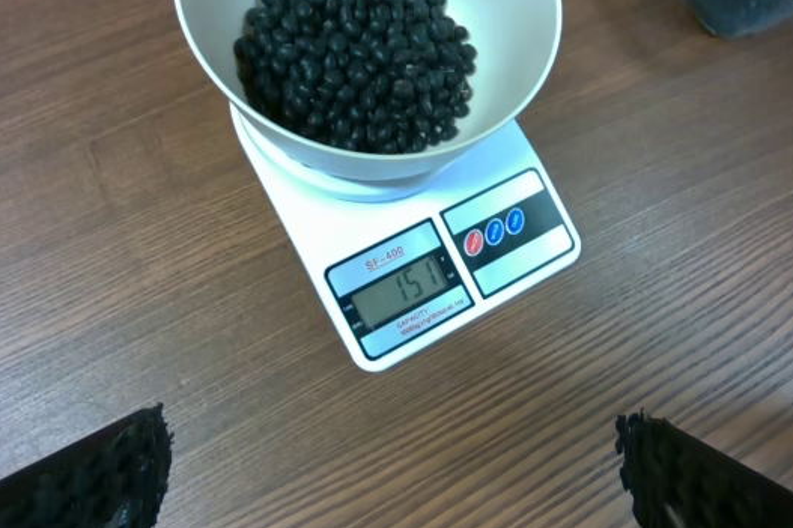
* **Vertical TCP aim correction toward the bowl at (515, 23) (wrist cam):** Up.
* **gripper tip distance to the scale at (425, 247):** 18.3 centimeters.
* **sideways offset of the bowl from fingertips:** 5.5 centimeters to the right.
* **fingertips to the display at (411, 286):** 17.6 centimeters.
* **gripper advance needed to reach the bowl:** 20.8 centimeters.
